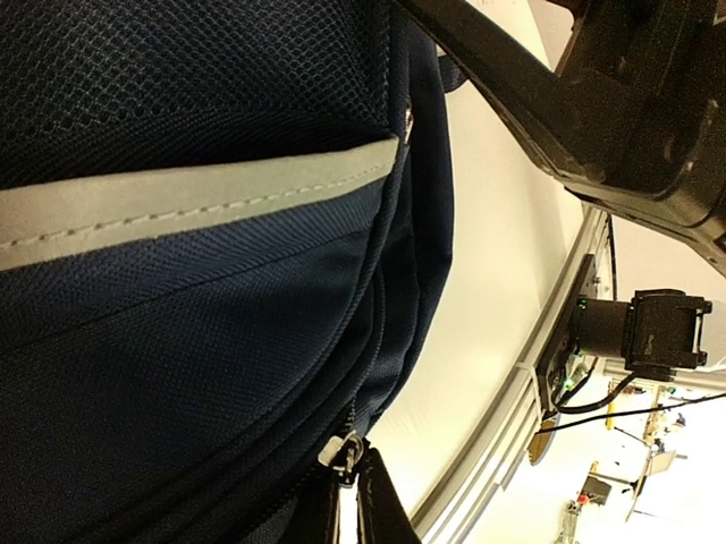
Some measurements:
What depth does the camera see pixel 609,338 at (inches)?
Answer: About 12.8 in from the camera.
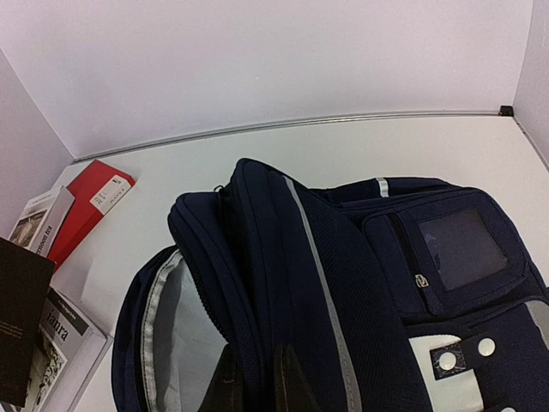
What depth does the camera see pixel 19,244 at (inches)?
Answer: About 17.6 in from the camera.
